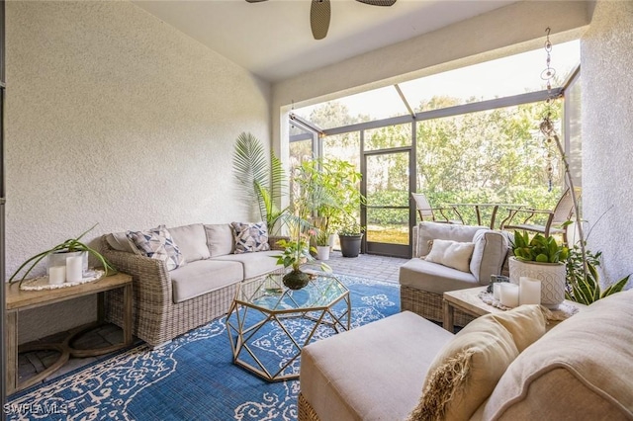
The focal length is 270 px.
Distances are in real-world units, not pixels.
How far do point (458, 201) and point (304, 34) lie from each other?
3.70 meters

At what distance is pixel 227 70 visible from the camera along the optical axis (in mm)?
3852

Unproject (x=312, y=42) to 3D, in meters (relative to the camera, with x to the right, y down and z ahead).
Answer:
(-0.06, -2.17, 3.44)

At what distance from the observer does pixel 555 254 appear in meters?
1.40

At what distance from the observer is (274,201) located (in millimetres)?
4598

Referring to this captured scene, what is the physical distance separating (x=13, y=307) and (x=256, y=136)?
11.2ft

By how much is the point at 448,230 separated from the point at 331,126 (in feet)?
12.3

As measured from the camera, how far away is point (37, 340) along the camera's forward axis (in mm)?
2125

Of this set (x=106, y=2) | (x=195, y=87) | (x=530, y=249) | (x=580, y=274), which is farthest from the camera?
(x=195, y=87)

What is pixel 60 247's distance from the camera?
1.97 meters

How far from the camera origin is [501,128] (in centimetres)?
442

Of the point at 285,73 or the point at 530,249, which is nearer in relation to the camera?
the point at 530,249

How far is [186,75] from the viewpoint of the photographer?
3301 mm

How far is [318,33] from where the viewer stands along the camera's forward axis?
2531 millimetres

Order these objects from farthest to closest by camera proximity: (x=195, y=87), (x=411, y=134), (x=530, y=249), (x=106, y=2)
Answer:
(x=411, y=134), (x=195, y=87), (x=106, y=2), (x=530, y=249)

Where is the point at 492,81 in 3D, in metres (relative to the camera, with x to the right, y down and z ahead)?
(2.65, -1.95, 4.04)

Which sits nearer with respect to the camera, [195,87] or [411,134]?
[195,87]

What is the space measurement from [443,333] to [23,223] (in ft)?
10.1

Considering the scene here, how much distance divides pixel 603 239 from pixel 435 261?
1.23 meters

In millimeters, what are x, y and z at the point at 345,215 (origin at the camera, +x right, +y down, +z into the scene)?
(587, 109, 5375)

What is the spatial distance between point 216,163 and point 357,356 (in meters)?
3.26

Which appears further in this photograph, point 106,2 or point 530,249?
point 106,2

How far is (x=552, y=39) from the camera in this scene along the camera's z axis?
2.71m
